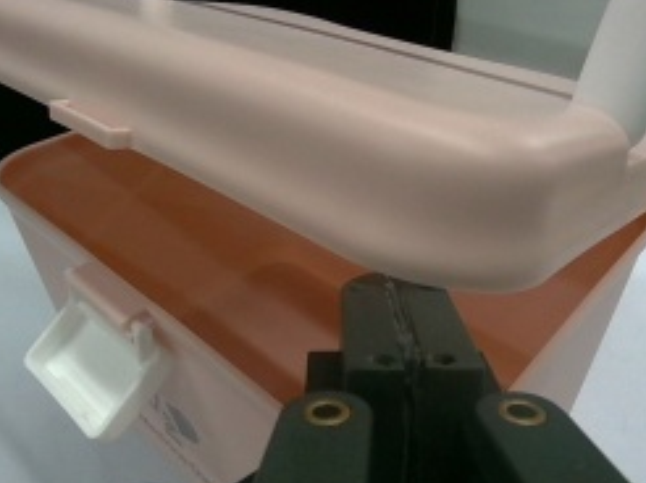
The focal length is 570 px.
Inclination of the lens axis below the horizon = 36°
